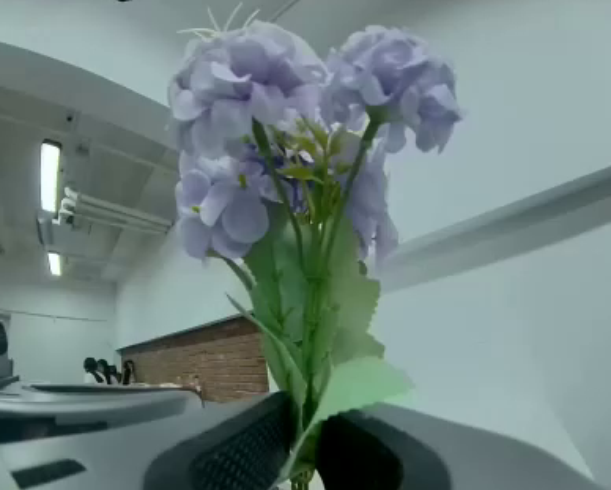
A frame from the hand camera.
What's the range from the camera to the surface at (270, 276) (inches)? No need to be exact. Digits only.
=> 4
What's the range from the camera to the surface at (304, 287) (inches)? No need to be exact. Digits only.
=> 4
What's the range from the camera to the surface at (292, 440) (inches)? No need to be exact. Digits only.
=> 3
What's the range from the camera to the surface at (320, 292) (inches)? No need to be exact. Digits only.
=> 4
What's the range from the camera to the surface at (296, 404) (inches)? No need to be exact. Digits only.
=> 3
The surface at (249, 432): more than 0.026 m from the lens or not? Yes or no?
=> Yes.
